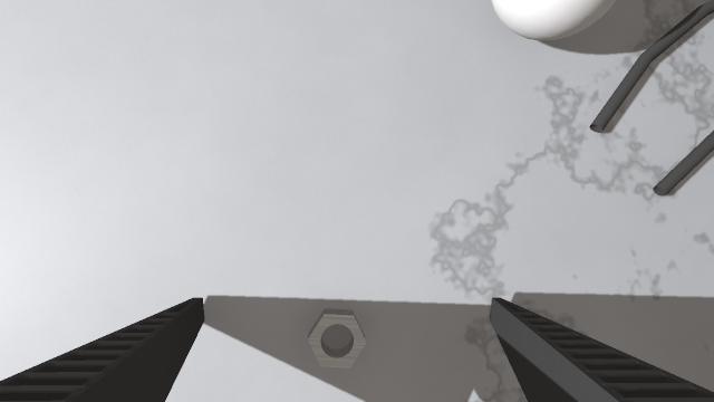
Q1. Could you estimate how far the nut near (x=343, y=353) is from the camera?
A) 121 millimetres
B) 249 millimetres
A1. A

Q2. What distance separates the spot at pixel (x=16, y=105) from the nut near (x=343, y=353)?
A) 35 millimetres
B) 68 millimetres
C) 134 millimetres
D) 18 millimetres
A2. C

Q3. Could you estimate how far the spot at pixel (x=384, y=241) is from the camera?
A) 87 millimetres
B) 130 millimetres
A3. B

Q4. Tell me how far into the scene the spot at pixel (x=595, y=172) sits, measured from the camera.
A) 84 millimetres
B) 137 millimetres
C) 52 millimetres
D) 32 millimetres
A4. B

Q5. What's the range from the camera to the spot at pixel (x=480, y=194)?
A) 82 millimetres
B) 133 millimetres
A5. B

